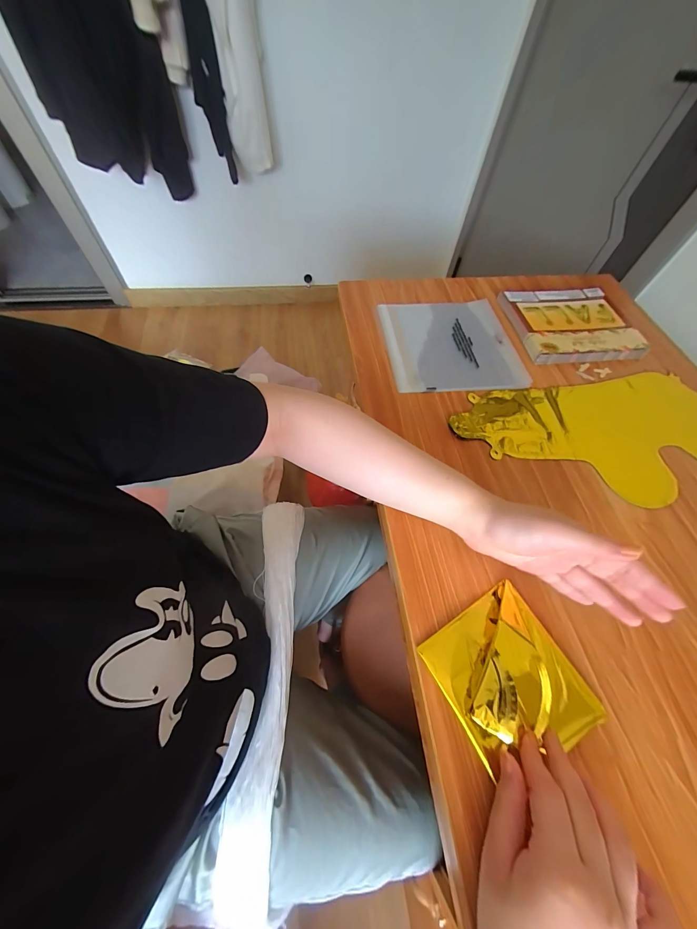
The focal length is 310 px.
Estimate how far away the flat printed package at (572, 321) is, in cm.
51.9
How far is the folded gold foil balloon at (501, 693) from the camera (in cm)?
27.3
